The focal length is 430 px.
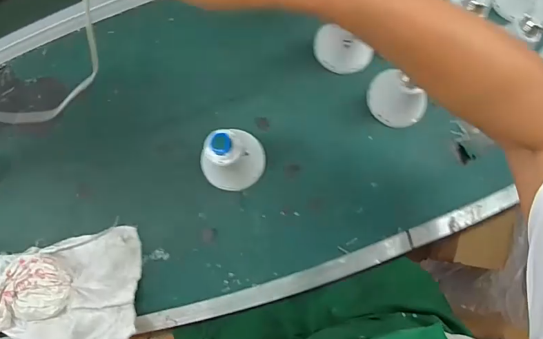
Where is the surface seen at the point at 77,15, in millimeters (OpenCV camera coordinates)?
(-260, -204, 498)

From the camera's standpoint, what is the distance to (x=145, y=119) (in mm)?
473

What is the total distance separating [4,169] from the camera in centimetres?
46.9

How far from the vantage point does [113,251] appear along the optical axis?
0.429 m

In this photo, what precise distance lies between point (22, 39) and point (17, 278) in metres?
0.325

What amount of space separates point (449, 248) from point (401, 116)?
640 millimetres

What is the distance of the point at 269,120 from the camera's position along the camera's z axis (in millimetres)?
464

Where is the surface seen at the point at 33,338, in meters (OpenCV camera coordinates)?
(-0.269, 0.208, 0.409)

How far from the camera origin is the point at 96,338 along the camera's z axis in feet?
1.343

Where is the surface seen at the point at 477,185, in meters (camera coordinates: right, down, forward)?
(0.236, 0.023, 0.445)

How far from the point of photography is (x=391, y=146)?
0.448m

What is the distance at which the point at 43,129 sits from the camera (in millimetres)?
475

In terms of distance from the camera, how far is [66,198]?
46.2 centimetres

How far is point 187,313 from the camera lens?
0.424 meters
